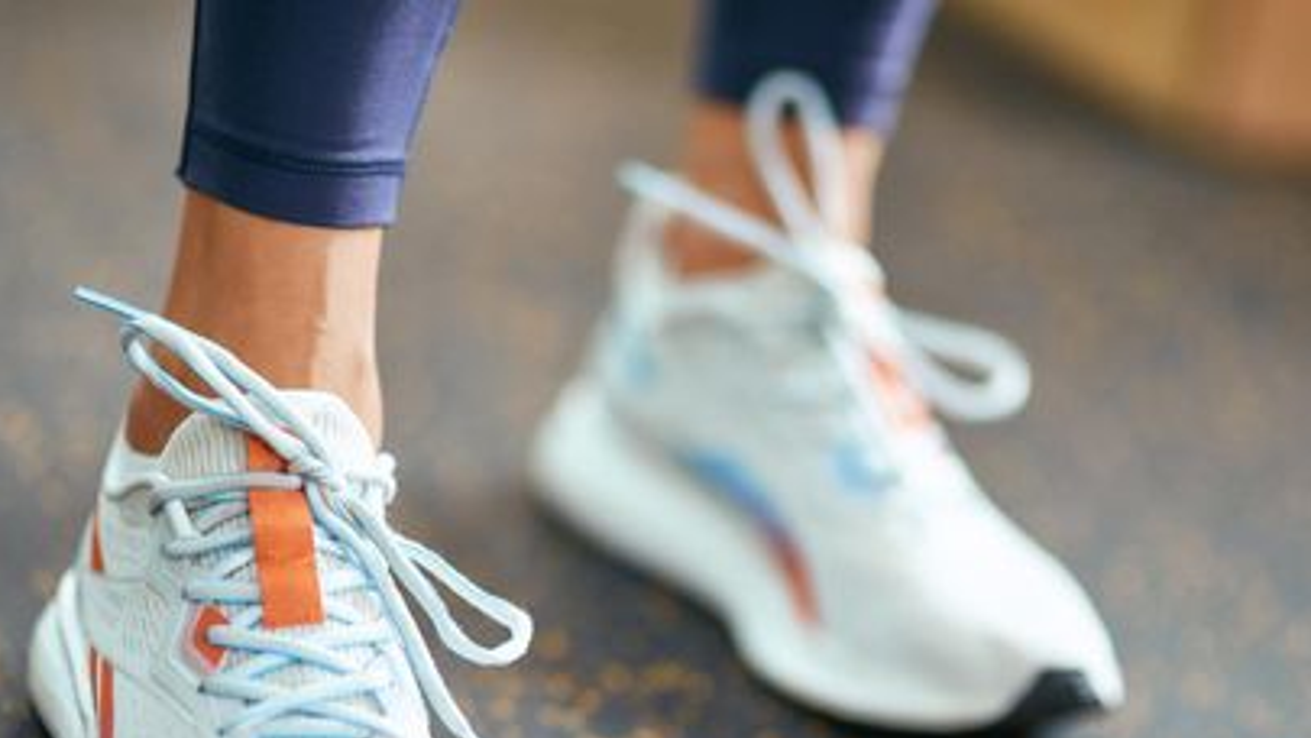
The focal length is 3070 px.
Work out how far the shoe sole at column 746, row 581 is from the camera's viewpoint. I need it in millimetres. Roughly 1271mm from the viewpoint.
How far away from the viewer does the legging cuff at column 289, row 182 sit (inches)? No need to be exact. Roughly 38in from the viewpoint.
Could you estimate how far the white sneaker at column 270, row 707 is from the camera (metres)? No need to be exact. 0.94m or so.
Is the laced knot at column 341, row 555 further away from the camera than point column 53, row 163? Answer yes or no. No.
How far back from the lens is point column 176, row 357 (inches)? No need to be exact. 39in from the camera.
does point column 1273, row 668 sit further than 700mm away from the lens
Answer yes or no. Yes.
